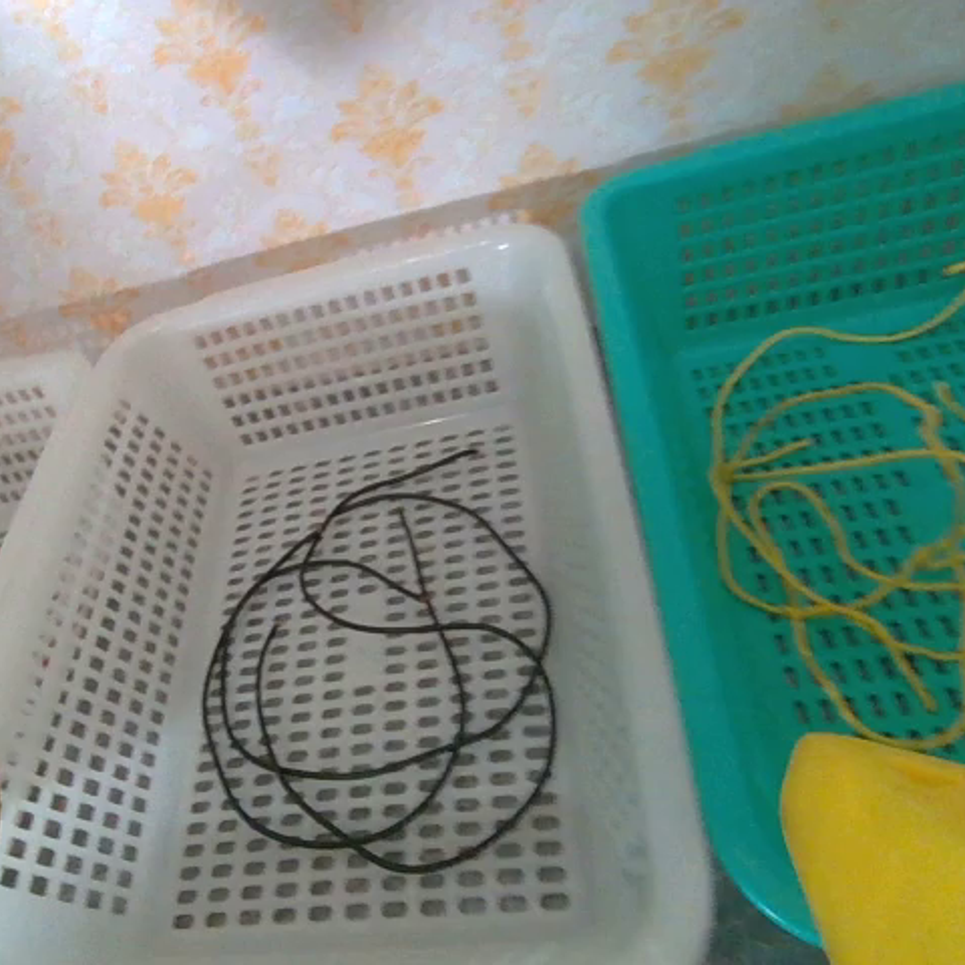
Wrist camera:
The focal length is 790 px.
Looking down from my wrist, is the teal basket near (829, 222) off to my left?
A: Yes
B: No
B
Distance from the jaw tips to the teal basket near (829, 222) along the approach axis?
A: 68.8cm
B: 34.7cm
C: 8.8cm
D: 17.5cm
B
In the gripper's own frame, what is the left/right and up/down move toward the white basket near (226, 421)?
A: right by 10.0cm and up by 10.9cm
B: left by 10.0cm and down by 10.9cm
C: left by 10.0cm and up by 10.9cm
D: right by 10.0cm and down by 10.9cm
B
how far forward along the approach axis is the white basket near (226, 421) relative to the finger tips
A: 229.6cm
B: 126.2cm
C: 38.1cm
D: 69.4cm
C
